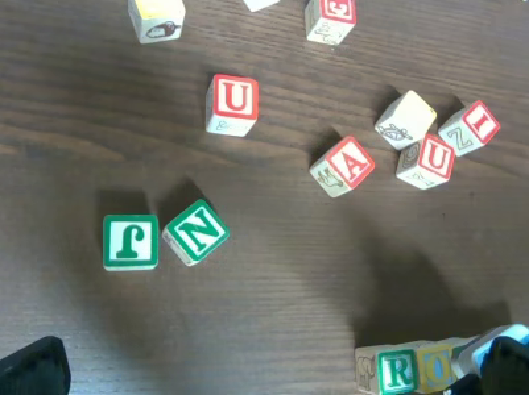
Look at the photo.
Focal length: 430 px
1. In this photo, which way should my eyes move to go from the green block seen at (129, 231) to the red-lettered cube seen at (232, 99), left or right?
right
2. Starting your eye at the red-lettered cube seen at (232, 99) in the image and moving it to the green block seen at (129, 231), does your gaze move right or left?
left
